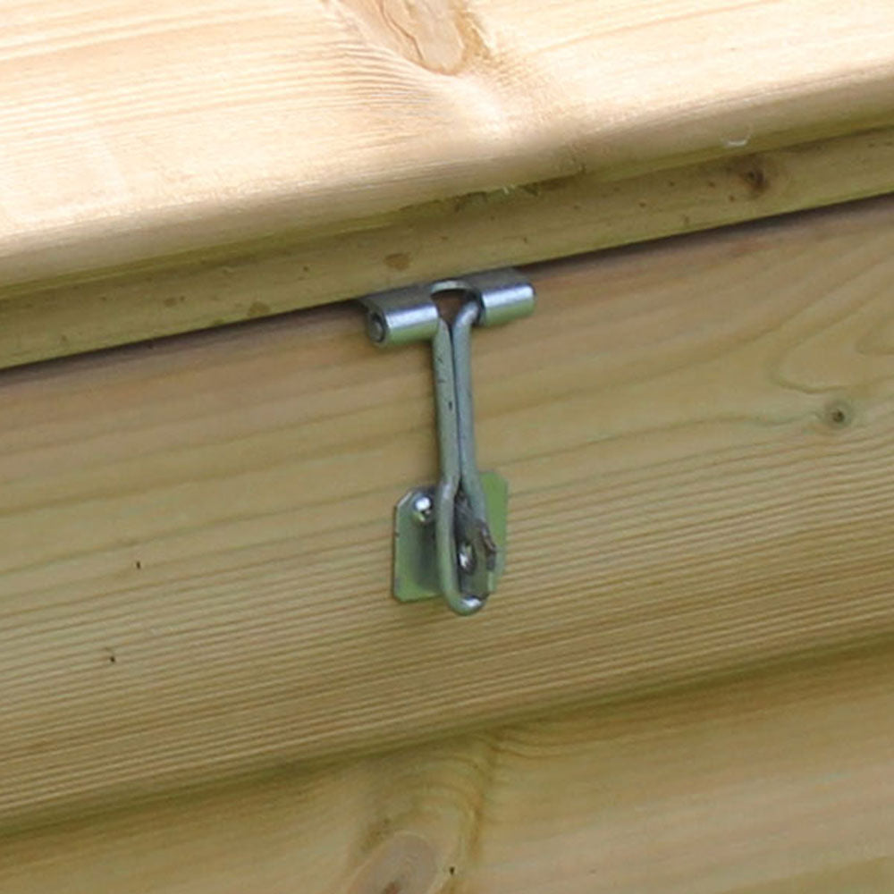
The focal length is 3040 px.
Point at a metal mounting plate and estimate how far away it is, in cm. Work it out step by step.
Pixel: (423, 539)
Endpoints: (394, 574), (508, 485)
Size in the image = √((508 - 394)² + (574 - 485)²) = 145 px
True size ≈ 3.3 cm
Depth = focal length · true size / size in the image = 3040 · 3.3 / 145 = 69.2 cm
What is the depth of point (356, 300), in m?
0.670
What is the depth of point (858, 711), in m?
0.784
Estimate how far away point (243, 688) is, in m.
0.701
